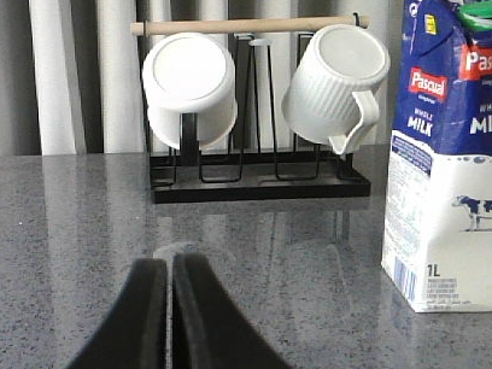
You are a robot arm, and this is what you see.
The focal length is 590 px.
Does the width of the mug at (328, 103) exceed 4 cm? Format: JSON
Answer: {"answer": true}
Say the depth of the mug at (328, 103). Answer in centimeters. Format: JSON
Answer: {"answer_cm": 54.9}
